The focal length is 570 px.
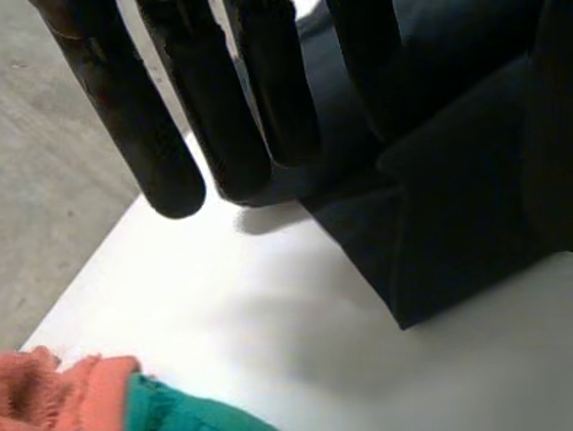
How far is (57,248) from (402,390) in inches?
18.29

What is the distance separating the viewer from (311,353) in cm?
16.9

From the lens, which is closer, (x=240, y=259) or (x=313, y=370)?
(x=313, y=370)

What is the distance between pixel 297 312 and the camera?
191mm

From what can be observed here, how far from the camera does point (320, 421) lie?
14.6 centimetres

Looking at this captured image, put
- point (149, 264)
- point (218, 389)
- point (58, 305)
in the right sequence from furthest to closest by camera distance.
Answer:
point (58, 305) > point (149, 264) > point (218, 389)

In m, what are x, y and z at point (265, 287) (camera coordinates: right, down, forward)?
(-0.008, 0.028, 0.219)

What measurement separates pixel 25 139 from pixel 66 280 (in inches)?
5.11

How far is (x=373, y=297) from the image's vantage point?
0.166 m

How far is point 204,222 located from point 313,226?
0.409ft

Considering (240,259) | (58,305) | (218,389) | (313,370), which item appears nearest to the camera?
(313,370)

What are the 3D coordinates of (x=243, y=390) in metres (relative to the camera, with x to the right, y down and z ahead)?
(-0.013, 0.056, 0.183)

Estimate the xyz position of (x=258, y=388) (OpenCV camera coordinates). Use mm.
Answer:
(-9, 54, 177)

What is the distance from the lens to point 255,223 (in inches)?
10.73

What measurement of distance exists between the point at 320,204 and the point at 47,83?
401 millimetres

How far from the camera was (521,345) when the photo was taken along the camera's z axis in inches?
4.59

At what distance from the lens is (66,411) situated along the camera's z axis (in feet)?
0.623

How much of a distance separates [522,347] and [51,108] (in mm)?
513

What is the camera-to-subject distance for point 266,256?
23.8cm

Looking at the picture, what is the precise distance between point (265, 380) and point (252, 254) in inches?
3.16

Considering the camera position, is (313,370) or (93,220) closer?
(313,370)

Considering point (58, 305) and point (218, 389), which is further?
point (58, 305)

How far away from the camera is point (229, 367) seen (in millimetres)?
199
